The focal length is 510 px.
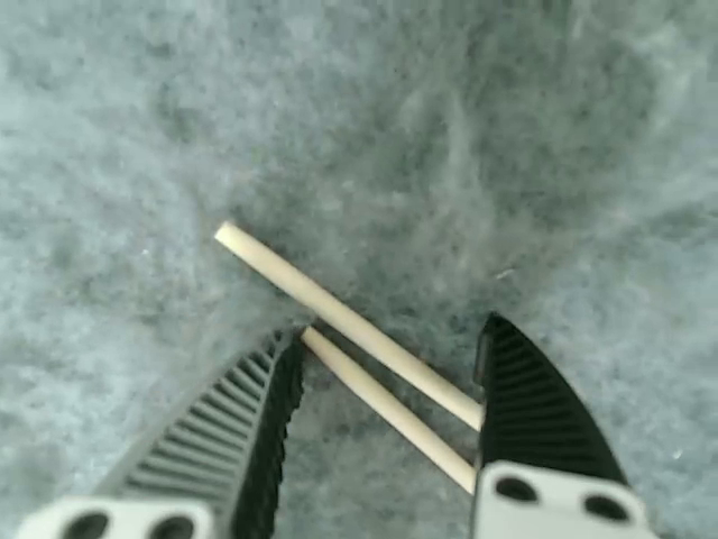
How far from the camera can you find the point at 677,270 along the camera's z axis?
0.116 meters

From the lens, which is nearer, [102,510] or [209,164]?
[102,510]

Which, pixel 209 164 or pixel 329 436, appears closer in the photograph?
pixel 209 164

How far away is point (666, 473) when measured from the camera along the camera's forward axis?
135 mm

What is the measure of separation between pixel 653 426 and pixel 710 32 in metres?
0.092

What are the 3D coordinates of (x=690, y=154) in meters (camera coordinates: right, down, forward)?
(0.070, -0.025, 0.107)

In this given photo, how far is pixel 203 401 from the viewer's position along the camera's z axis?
0.312ft

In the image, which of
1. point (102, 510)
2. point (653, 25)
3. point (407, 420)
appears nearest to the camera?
point (102, 510)

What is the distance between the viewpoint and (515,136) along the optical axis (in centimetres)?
10.3

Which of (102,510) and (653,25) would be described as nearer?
(102,510)

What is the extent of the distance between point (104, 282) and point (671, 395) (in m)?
0.136

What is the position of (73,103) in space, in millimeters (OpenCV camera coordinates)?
(-53, -31, 95)

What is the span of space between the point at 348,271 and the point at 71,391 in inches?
2.66

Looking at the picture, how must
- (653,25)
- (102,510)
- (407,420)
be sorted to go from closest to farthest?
(102,510) → (653,25) → (407,420)

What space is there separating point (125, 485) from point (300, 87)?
0.075 m

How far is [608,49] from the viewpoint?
99 millimetres

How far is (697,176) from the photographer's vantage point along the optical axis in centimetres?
10.9

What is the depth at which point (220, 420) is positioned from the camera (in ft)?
0.300

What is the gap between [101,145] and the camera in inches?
3.85

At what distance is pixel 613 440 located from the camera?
130 millimetres

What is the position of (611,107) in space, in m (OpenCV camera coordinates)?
(0.051, -0.033, 0.103)

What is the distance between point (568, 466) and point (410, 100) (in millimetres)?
71

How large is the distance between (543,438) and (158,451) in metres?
0.064
